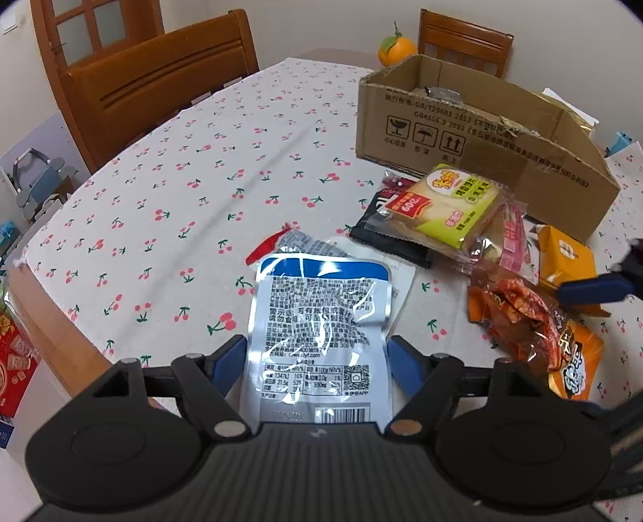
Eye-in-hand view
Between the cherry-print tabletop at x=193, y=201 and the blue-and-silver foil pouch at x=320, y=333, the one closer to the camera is the blue-and-silver foil pouch.
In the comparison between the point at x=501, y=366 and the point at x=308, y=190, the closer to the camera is the point at x=501, y=366.
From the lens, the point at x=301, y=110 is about 13.4 inches away.
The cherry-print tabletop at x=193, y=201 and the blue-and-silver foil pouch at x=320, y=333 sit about 6.6 inches from each other.
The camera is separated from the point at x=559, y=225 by 8.1 inches.
